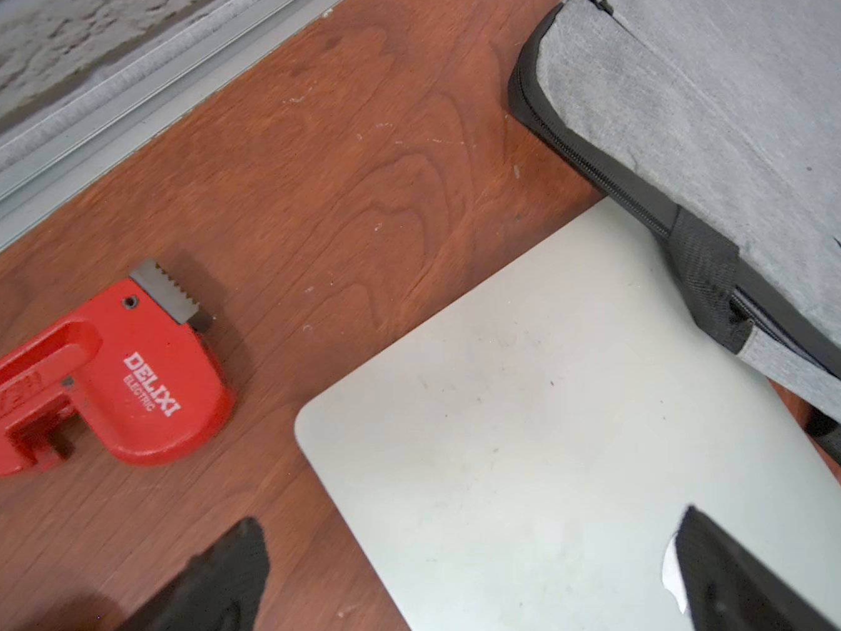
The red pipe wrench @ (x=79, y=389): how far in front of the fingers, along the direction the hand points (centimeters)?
Roughly 4.6 centimeters.
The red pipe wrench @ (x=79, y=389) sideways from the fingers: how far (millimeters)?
That's 130 millimeters to the left.
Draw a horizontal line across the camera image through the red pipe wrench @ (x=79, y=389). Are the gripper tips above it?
No.
